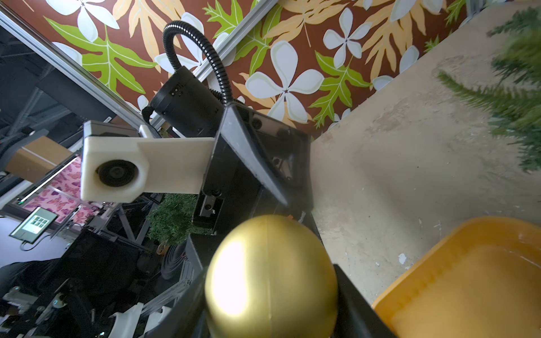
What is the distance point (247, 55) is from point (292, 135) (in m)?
0.53

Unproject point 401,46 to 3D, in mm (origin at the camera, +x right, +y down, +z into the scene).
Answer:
(440, -380, 631)

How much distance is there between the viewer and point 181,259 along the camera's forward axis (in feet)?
3.39

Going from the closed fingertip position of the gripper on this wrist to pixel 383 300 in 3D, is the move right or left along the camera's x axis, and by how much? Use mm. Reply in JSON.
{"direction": "right", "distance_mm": 163}

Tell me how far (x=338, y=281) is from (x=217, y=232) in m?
0.12

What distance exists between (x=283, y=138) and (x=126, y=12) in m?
0.61

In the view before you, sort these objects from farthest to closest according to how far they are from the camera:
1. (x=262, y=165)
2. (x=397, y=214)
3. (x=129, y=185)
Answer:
1. (x=397, y=214)
2. (x=129, y=185)
3. (x=262, y=165)

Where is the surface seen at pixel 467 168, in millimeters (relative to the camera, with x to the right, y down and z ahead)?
(370, 0, 354)

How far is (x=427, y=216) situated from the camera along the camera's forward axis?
352mm

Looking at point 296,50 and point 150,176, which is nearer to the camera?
point 150,176

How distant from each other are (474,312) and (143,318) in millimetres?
984

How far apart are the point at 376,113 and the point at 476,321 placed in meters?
0.49

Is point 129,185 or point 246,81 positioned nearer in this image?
point 129,185

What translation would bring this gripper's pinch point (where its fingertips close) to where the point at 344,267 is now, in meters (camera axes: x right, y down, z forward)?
(0.155, 0.141, 0.297)

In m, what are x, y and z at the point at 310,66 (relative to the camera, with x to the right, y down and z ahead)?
(0.134, -0.310, 0.619)

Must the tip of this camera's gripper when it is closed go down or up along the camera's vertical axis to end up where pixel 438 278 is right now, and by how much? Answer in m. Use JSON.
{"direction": "down", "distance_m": 0.105}

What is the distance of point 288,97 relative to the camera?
662 mm

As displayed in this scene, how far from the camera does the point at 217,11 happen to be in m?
0.51

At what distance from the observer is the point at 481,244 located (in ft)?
0.91

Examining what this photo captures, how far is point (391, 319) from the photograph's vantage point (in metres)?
0.29

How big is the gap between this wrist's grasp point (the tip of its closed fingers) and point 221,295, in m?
0.03

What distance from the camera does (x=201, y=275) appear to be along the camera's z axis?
0.09 m

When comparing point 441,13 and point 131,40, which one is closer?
point 131,40

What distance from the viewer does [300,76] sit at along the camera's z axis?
630 mm

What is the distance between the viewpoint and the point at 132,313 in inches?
29.01

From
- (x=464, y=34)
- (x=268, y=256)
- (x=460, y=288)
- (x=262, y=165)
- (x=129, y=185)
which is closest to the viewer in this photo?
(x=268, y=256)

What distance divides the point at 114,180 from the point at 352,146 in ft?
1.87
